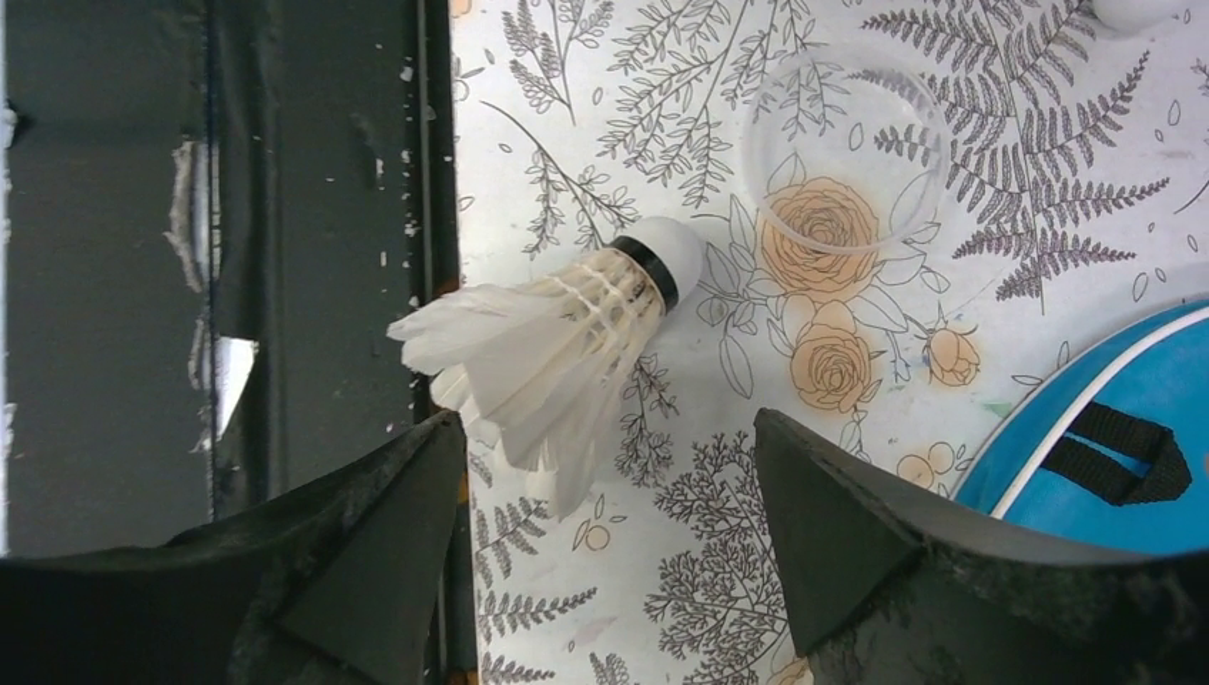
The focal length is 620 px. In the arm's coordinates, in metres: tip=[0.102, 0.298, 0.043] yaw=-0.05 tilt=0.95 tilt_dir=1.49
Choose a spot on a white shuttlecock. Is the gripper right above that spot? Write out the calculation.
White shuttlecock: at (526, 348)
Spot straight below the gripper: (606, 424)
Error right in the picture: about -0.019 m
Error up in the picture: about 0.017 m
Picture right, in the arm's axes = (cos(yaw), sin(yaw)) = (cos(-0.05), sin(-0.05)) = (0.999, -0.050)
Picture up, in the arm's axes = (-sin(yaw), cos(yaw)) = (0.050, 0.999)
Move = error right * picture right + error up * picture up = -0.019 * (0.999, -0.050) + 0.017 * (0.050, 0.999) = (-0.018, 0.018) m
New position = tip + move = (0.102, 0.298) + (-0.018, 0.018) = (0.084, 0.316) m
Length of the move = sqrt((-0.018)^2 + 0.018^2) = 0.025 m
Lined up (within 0.02 m)? 0.025 >= 0.02, so no
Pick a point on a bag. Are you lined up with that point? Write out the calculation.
Bag: at (1089, 474)
Spot straight below the gripper: (606, 424)
Error right in the picture: about 0.134 m
Error up in the picture: about -0.015 m
Picture right, in the arm's axes = (cos(yaw), sin(yaw)) = (cos(-0.05), sin(-0.05)) = (0.999, -0.050)
Picture up, in the arm's axes = (-sin(yaw), cos(yaw)) = (0.050, 0.999)
Move = error right * picture right + error up * picture up = 0.134 * (0.999, -0.050) + (-0.015) * (0.050, 0.999) = (0.133, -0.022) m
New position = tip + move = (0.102, 0.298) + (0.133, -0.022) = (0.235, 0.276) m
Length of the move = sqrt(0.133^2 + (-0.022)^2) = 0.135 m
Lined up (within 0.02 m)? 0.135 >= 0.02, so no
